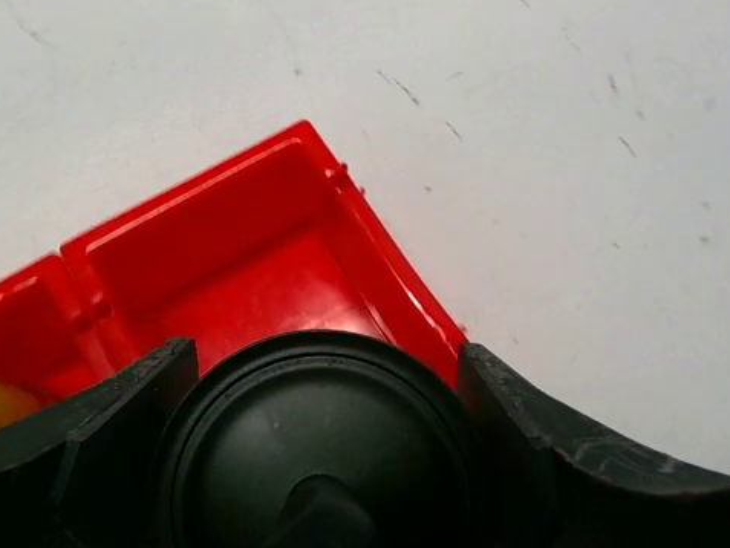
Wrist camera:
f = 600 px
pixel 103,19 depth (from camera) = 373mm.
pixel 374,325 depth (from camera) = 314mm.
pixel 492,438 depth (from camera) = 106mm.
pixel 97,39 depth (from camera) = 368mm.
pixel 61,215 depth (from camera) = 330mm.
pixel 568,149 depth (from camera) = 358mm.
